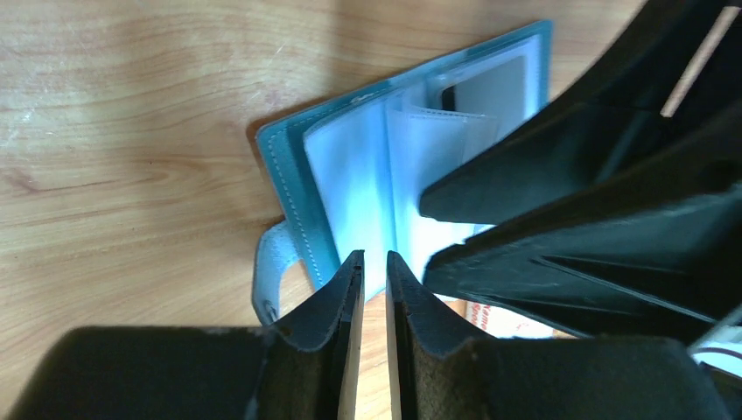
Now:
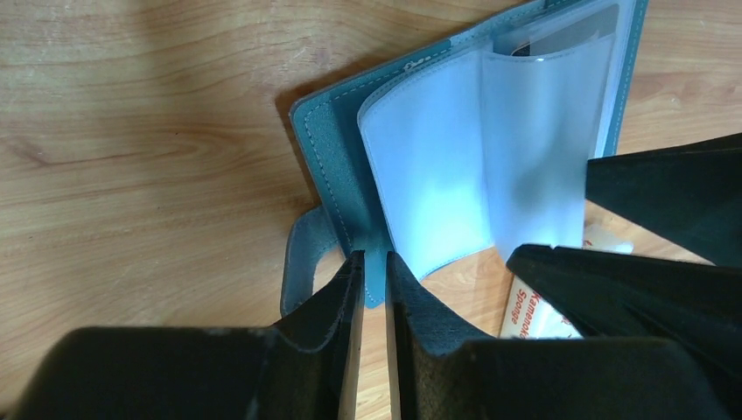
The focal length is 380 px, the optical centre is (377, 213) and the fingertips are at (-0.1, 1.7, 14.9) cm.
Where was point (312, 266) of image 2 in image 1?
[278, 279]
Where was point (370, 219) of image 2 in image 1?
[324, 234]
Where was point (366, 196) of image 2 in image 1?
[319, 215]
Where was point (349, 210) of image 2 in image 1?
[308, 224]
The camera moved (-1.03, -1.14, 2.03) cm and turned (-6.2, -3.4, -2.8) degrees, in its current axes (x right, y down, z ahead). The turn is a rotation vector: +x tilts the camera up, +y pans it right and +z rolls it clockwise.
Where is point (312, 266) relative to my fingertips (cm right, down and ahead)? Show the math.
Match in image 1: (278, 279)
Lens distortion: small
Corrected for the turn = (278, 279) rotated by (6.2, 3.4, 2.8) degrees = (301, 232)
Parallax in y = 232 - 266 = -34 px
Pixels from centre = 232 - 213 = 19 px
Depth = (focal length * move down - pixels from centre * move ahead) / parallax = (380 * (-1.14) - 19 * 2.03) / (-34) = (-433.2 - 38.57) / (-34) = -471.77 / (-34) = 13.9 cm
Right of the camera = (x - centre x) * depth / focal length = (312 - 377) * 13.9 / 380 = -2.4 cm
Down from the camera = (y - centre y) * depth / focal length = (266 - 213) * 13.9 / 380 = 1.9 cm
From the fingertips = (right, down, depth) - fingertips = (-2.4, 1.9, 13.9) - (-0.1, 1.7, 14.9) = (-2.3, 0.2, -1.0) cm
If I closed now, would that point be between the fingertips? maybe
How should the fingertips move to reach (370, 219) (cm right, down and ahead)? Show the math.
Match in image 1: (324, 234)
Lens distortion: small
Corrected for the turn = (324, 234) rotated by (6.2, 3.4, 2.8) degrees = (347, 191)
Parallax in y = 191 - 219 = -28 px
Pixels from centre = 191 - 213 = -22 px
Depth = (focal length * move down - pixels from centre * move ahead) / parallax = (380 * (-1.14) - (-22) * 2.03) / (-28) = (-433.2 - (-44.66)) / (-28) = -388.54 / (-28) = 13.9 cm
Right of the camera = (x - centre x) * depth / focal length = (370 - 377) * 13.9 / 380 = -0.3 cm
Down from the camera = (y - centre y) * depth / focal length = (219 - 213) * 13.9 / 380 = 0.2 cm
From the fingertips = (right, down, depth) - fingertips = (-0.3, 0.2, 13.9) - (-0.1, 1.7, 14.9) = (-0.2, -1.5, -1.0) cm
If I closed now, would that point be between the fingertips? maybe
